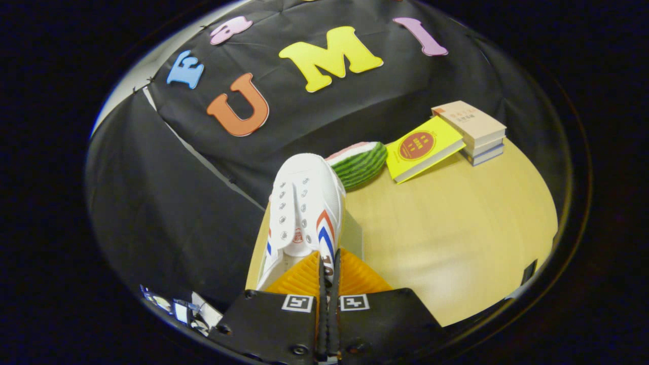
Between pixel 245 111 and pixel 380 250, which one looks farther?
pixel 245 111

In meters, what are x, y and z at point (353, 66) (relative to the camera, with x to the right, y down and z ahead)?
(0.095, -0.523, 0.463)

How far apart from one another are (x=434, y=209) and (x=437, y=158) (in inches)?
6.85

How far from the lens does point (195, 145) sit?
2.332 feet

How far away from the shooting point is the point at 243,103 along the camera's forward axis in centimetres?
57.4

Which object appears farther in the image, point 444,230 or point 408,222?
point 408,222

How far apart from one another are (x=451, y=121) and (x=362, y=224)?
1.599ft

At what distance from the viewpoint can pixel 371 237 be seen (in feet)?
1.357

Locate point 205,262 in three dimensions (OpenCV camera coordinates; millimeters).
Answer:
(-695, 508, 601)

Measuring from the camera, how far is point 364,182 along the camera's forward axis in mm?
589

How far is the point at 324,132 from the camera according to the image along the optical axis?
68.7 centimetres

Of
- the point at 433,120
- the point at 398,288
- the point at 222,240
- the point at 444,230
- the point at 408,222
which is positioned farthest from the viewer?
the point at 222,240

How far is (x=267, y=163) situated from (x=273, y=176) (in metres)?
0.098

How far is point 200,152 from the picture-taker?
74.8cm

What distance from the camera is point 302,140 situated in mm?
718

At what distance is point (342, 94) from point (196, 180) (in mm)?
916

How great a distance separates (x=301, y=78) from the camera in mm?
508

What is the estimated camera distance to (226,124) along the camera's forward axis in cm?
64.1

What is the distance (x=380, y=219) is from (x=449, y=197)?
0.732 ft

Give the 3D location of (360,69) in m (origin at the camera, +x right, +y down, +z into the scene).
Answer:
(0.123, -0.512, 0.471)

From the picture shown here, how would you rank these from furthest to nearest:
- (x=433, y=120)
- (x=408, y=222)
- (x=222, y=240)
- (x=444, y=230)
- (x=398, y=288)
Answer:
(x=222, y=240)
(x=433, y=120)
(x=408, y=222)
(x=444, y=230)
(x=398, y=288)

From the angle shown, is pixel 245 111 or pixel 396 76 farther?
pixel 245 111

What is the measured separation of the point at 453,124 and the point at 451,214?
327 mm
